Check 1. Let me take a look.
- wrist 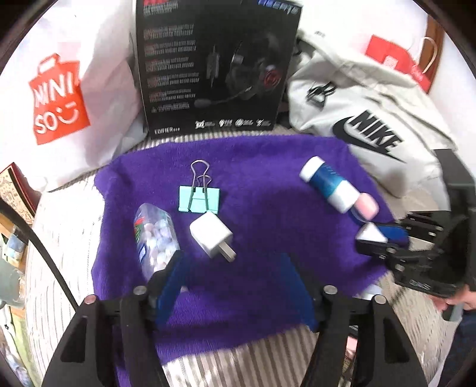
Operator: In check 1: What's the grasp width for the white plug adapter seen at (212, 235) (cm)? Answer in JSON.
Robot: {"estimate_cm": 2.9}
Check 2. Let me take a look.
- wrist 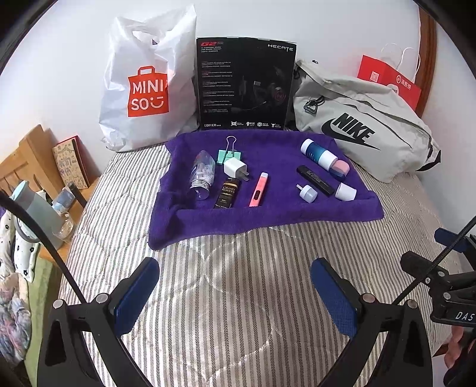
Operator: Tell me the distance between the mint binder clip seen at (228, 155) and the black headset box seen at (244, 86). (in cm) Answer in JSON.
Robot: {"estimate_cm": 17.3}
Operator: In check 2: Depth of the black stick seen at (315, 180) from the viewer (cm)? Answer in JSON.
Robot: {"estimate_cm": 29.7}
